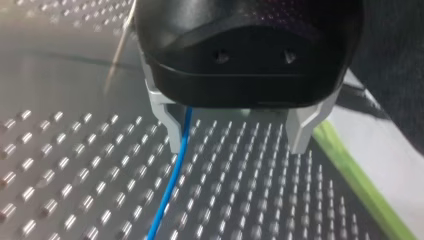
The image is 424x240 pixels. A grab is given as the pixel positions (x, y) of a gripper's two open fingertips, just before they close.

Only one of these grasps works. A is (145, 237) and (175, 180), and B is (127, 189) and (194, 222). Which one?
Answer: B

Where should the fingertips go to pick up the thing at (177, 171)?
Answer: [[146, 189], [185, 206]]

